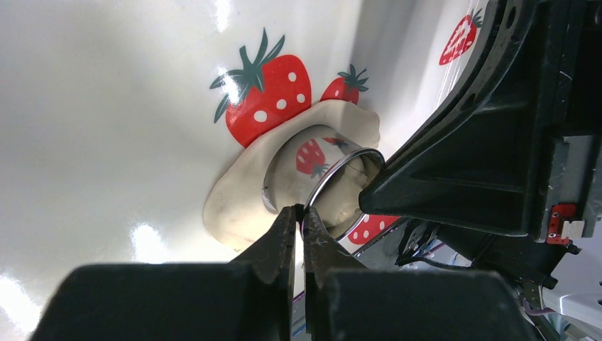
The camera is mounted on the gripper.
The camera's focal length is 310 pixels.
Q: Point <130, 90> and point <403, 179>: which of them is farther from the lens? Use a full sentence.
A: Of point <130, 90> and point <403, 179>, the one with the larger depth is point <403, 179>.
Q: What depth would a depth sensor at the camera report for point <2, 227>? (in inches) Round it. Tell me briefly.
A: The camera is separated from point <2, 227> by 4 inches.
Q: I'd like the distance from the camera to point <381, 56>. (in inches) Round it. Tell me briefly.
A: The depth of point <381, 56> is 7 inches.
Q: Length of the straight line joining point <130, 90> and point <403, 179>? (in inches) Round it. Tell me briefly.
A: The estimated distance from point <403, 179> to point <130, 90> is 5 inches.
Q: From the camera, how far is point <167, 36>? (in inches) Round it. Tell me briefly.
A: The photo places point <167, 36> at a depth of 4 inches.
Q: What's the distance to point <253, 20> from the camera position? (in inches) Round it. Tell me briefly.
A: Point <253, 20> has a depth from the camera of 4 inches.
Q: Estimate the distance that separates point <253, 20> and point <381, 56>. (in inches) Round it. Use a full sentence.
A: Point <381, 56> lies at a distance from point <253, 20> of about 3 inches.
